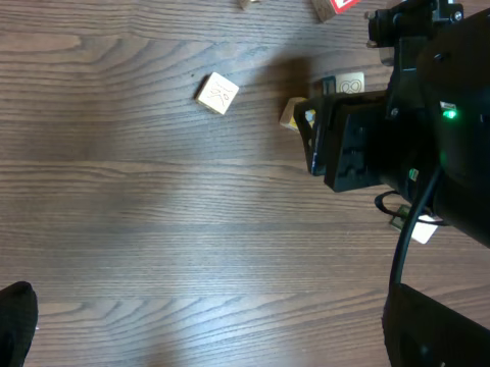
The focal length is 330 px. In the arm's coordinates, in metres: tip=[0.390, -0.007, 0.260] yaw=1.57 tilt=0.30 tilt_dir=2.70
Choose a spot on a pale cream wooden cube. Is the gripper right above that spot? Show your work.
Pale cream wooden cube: pixel (216, 95)
Going straight down, the gripper lands at: (171, 170)
Gap right in the image ≈ 0.042 m
Gap up in the image ≈ 0.076 m
Image right, in the arm's axes = (cos(yaw), sin(yaw)) = (cos(1.57), sin(1.57)) = (0.001, 1.000)
Image up, in the arm's axes = (-sin(yaw), cos(yaw)) = (-1.000, 0.001)
Move = gap right * image right + gap up * image up = 0.042 * (0.001, 1.000) + 0.076 * (-1.000, 0.001) = (-0.076, 0.042) m
Target = tip + move = (0.390, -0.007) + (-0.076, 0.042) = (0.314, 0.035) m
Distance to move = sqrt((-0.076)^2 + 0.042^2) = 0.087 m
Lined up (within 0.02 m)? 0.087 >= 0.02, so no
